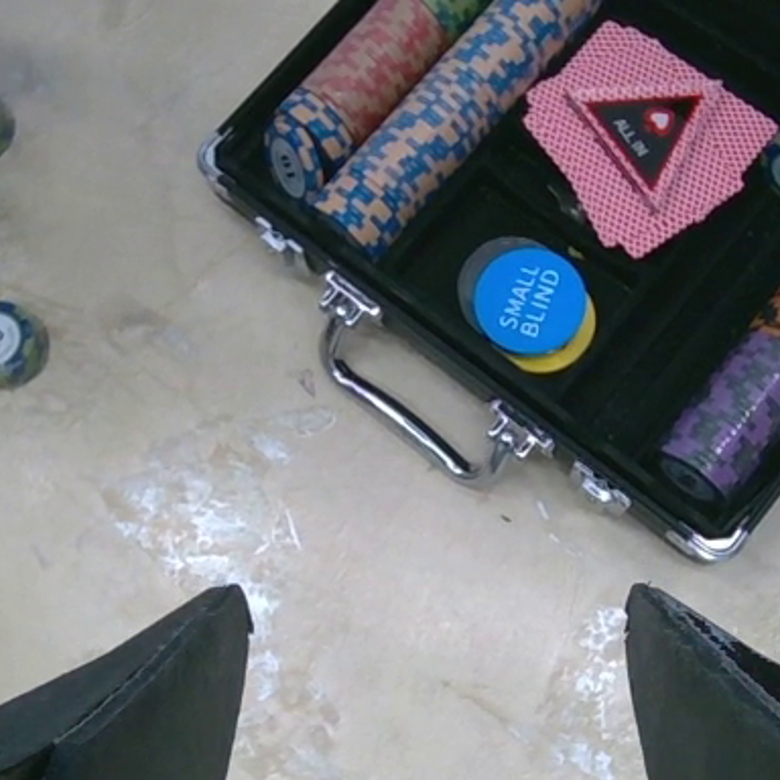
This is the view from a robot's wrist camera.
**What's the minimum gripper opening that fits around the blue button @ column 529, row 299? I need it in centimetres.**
5.1

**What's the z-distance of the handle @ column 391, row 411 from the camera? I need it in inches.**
15.8

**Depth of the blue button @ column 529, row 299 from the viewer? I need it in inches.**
15.5

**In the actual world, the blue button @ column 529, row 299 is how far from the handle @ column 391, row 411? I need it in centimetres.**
7.9

